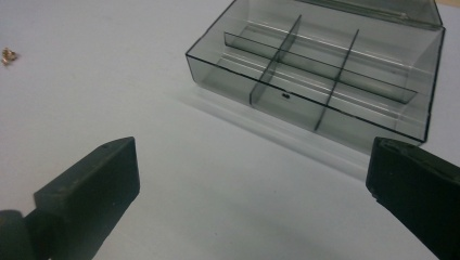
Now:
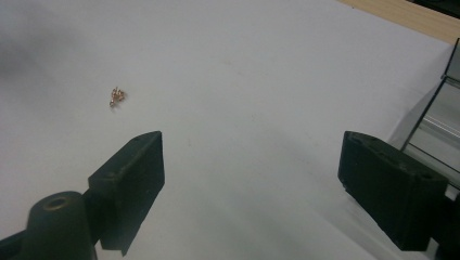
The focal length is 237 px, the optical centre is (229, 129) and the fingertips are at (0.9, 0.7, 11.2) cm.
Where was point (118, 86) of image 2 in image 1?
[8, 46]
